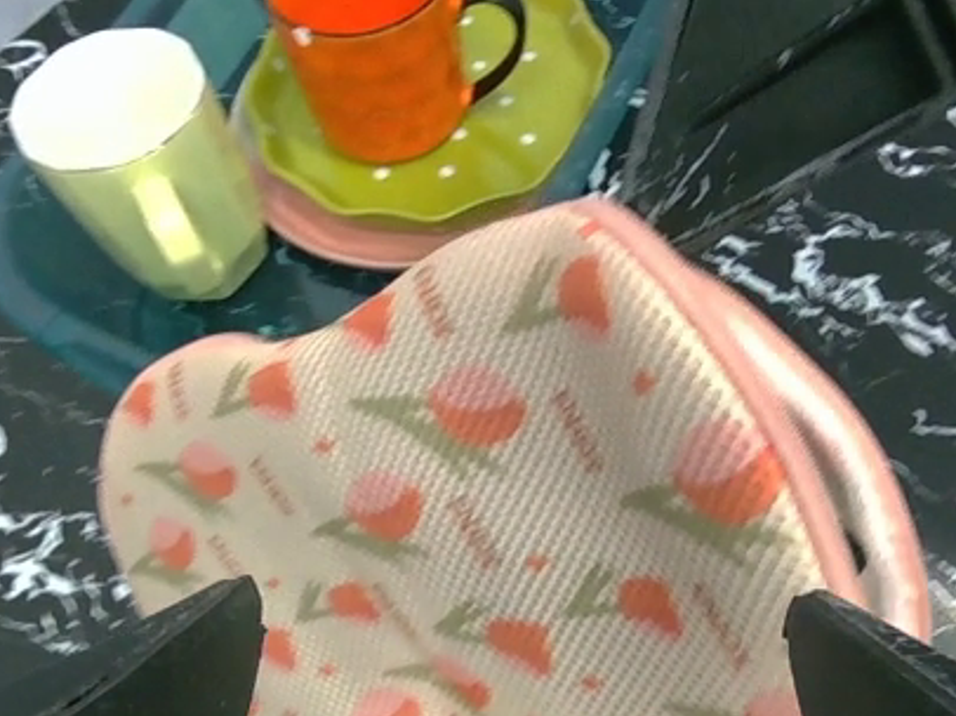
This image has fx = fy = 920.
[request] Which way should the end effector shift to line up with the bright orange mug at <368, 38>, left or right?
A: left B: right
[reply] A
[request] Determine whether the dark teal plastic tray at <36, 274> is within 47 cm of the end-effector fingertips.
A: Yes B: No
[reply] A
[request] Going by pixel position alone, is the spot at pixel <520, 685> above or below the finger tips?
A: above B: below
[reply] B
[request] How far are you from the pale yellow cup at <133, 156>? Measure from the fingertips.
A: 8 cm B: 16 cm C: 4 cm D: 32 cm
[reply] D
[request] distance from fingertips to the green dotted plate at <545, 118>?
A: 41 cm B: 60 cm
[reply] A
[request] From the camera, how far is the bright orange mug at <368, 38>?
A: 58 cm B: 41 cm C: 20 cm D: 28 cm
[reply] B
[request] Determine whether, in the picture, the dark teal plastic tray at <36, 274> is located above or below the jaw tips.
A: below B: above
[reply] B
